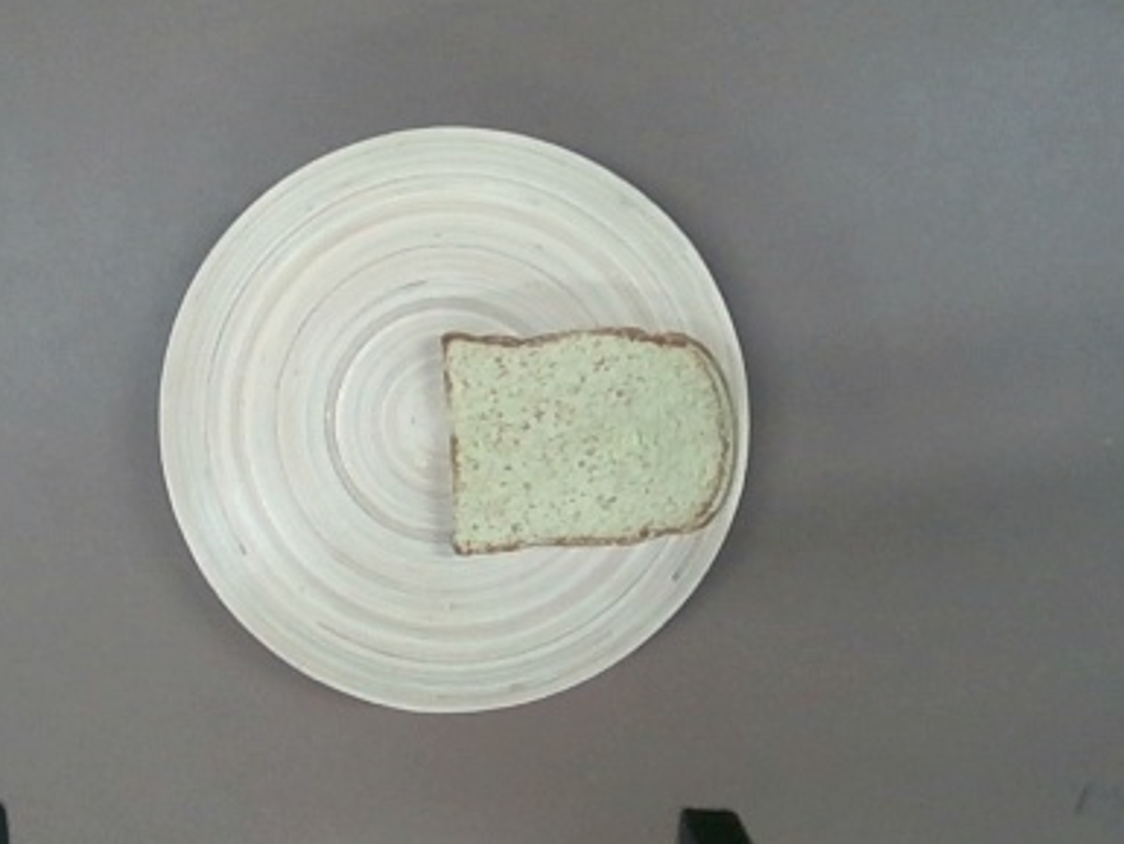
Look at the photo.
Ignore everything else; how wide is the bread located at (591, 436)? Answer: about 14.1 cm
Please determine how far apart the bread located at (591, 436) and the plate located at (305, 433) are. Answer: about 15.2 cm
